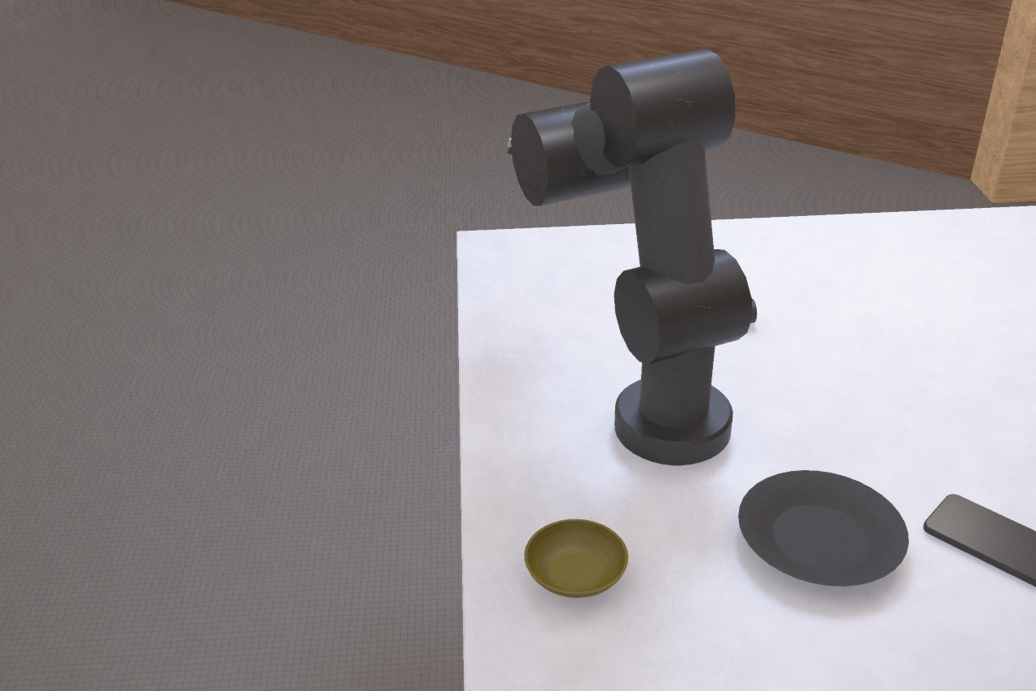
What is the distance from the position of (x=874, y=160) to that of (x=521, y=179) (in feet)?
8.175

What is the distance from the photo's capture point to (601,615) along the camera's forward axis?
1.046 m

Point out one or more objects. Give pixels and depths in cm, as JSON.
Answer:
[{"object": "bowl", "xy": [575, 557], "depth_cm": 110.4}]

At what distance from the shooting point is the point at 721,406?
1257 millimetres

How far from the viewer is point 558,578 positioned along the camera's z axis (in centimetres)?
108.2

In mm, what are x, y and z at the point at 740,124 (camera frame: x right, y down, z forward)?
(747, -744, 3635)

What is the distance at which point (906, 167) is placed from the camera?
3369mm

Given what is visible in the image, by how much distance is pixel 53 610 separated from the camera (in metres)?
1.935

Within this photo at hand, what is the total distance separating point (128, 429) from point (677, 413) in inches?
60.91

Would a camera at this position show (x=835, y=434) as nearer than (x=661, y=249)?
No

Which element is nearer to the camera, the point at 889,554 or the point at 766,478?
the point at 889,554

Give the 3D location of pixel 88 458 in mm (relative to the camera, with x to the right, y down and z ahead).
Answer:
(-907, 239, 2284)

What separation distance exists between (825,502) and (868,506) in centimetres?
4.3

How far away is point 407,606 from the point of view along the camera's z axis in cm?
192.6

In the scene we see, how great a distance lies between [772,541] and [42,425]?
1822 mm

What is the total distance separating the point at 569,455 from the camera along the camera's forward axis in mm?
1245

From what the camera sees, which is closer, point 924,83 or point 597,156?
point 597,156

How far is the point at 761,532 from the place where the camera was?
112.1 centimetres
